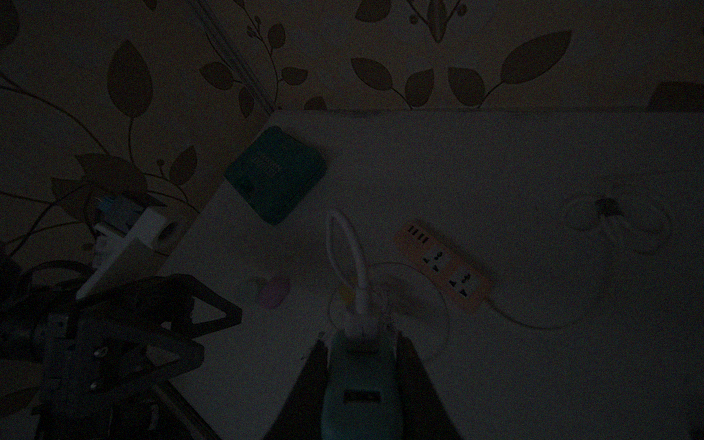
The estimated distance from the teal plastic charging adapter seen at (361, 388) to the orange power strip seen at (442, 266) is 32.2 cm.
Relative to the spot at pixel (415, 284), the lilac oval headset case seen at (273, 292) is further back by 6.3 cm.
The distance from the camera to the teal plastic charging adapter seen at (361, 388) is 7.5 cm.
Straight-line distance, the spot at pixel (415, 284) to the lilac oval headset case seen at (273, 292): 26.1 cm.
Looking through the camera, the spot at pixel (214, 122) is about 73.9 cm away.
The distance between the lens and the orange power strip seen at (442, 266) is 37.0 cm.
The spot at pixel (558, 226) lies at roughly 37.1 cm from the camera.
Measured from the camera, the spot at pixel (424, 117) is 59.1 cm away.
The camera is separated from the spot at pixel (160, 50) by 60.0 cm.
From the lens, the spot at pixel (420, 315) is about 37.6 cm away.
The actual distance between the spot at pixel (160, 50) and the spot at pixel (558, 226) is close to 90.5 cm.
